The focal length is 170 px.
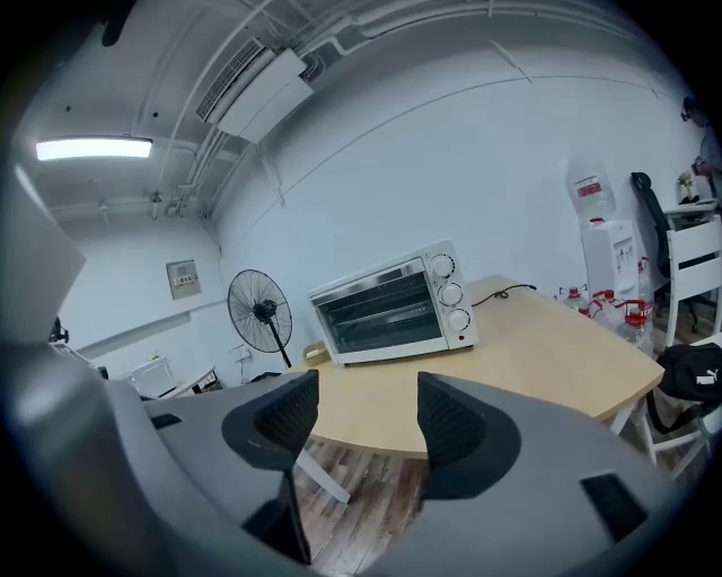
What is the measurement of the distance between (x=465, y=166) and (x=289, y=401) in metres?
1.435

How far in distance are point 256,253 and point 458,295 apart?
90.42 inches

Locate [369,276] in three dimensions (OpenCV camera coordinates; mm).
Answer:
(17, -29, 413)

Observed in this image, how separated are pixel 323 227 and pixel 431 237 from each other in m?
0.926

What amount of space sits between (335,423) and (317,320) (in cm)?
29.1

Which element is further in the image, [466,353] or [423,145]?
[423,145]

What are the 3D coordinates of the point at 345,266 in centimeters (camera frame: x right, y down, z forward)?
(-14.3, -18.8, 143.5)

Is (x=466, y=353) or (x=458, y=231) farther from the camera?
(x=458, y=231)

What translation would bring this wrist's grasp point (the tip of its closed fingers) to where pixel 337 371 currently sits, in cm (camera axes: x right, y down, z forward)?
(-7.3, 21.7, 41.1)

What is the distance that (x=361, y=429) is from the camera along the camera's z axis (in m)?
0.257

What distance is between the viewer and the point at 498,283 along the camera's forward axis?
2.379 ft

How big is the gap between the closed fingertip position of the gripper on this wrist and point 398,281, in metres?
0.312

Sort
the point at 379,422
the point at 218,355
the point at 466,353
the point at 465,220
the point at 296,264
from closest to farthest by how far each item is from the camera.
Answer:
the point at 379,422 → the point at 466,353 → the point at 465,220 → the point at 296,264 → the point at 218,355

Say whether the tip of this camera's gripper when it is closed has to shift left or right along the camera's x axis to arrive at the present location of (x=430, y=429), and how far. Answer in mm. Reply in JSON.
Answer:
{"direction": "right", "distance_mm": 42}

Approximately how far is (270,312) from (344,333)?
1231mm

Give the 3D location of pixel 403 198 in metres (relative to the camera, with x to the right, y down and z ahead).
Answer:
(0.296, -0.653, 1.136)

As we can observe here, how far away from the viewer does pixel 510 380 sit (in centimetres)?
22.1

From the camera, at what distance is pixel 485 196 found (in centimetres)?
90.3

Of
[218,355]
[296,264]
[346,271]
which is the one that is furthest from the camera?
[218,355]

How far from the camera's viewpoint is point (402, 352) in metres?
0.422

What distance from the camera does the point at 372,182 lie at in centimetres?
120.6

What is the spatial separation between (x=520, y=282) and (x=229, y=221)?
11.630ft

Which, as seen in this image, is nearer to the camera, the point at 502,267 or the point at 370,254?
the point at 502,267

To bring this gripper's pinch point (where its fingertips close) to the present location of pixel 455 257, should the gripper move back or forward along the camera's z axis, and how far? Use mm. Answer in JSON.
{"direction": "forward", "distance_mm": 221}

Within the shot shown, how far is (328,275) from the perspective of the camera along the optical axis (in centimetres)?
152.7

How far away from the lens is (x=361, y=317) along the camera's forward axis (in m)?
0.476

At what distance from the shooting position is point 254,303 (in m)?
1.418
